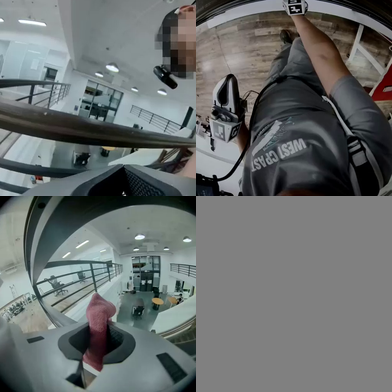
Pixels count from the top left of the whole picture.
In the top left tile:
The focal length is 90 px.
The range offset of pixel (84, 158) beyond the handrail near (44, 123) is 380 cm.
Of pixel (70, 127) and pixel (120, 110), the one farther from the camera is pixel (120, 110).
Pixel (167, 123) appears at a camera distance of 507 cm.
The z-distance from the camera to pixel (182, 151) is 51 cm.
